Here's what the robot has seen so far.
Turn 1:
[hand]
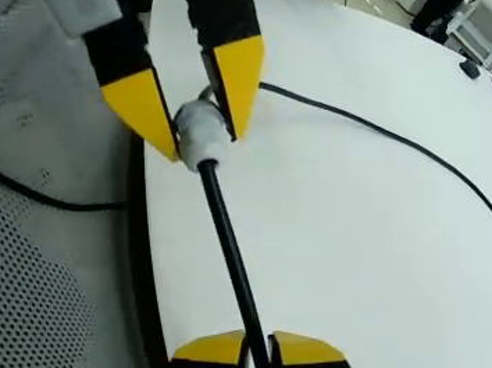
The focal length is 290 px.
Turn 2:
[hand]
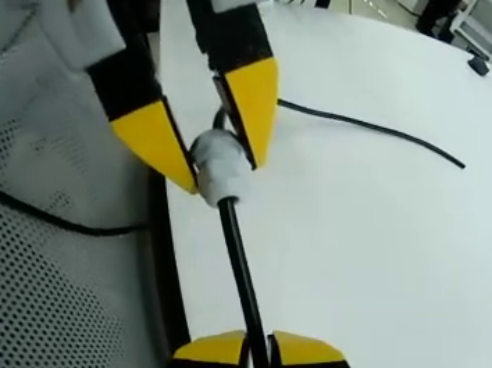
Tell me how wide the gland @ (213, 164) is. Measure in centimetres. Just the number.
2.1
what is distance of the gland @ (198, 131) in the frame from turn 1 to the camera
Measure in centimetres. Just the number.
10.9
